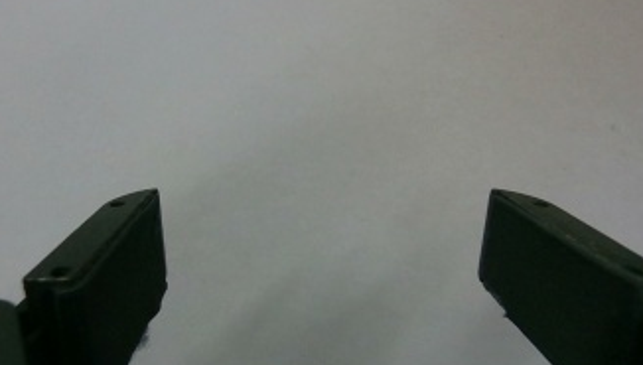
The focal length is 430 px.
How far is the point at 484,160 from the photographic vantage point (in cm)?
17.2

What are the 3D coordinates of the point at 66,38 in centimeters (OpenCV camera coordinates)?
(-13.8, -7.8, 21.8)

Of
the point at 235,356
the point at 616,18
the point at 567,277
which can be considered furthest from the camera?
the point at 616,18

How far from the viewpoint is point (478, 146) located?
0.575ft

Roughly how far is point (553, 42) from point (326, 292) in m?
0.151

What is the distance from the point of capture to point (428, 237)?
0.525ft

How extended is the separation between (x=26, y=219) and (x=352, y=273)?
0.136 meters

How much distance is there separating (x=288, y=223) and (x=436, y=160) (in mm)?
64

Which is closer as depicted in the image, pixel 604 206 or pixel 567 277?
pixel 567 277

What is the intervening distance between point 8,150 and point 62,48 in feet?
0.211

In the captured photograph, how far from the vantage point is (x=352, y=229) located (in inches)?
6.37

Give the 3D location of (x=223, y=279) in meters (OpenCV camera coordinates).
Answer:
(-0.036, 0.035, 0.153)

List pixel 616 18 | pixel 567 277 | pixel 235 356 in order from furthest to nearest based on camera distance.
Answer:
1. pixel 616 18
2. pixel 235 356
3. pixel 567 277

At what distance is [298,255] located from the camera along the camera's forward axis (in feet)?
0.516

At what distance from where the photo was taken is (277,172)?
173mm

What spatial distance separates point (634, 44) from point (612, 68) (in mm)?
18

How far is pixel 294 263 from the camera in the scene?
156 millimetres

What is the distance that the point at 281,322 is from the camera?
0.148 metres

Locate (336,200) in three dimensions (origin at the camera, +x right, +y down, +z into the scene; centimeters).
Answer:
(0.5, 0.7, 16.7)

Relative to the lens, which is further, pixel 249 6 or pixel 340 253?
pixel 249 6

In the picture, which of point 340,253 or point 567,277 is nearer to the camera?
point 567,277

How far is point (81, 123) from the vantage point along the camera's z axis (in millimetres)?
191

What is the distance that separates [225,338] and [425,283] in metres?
0.072
